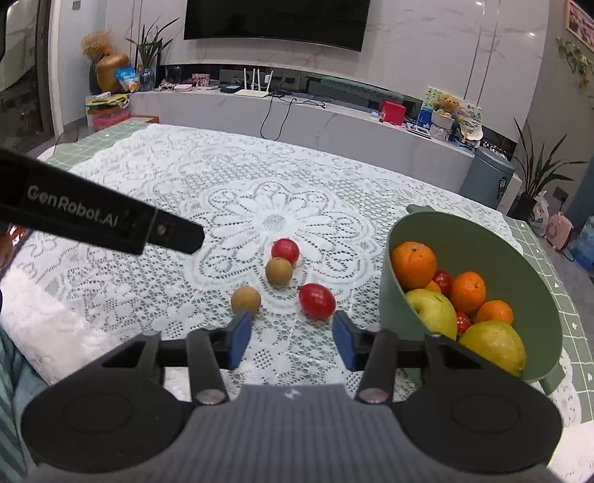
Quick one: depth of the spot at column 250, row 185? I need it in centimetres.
~41.7 cm
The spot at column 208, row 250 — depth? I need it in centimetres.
~29.6 cm
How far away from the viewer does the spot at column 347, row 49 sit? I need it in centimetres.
~130.6 cm
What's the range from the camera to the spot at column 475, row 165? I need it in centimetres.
~121.9 cm
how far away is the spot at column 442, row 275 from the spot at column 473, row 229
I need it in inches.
~2.5 in
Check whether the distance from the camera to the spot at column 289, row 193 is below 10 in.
no
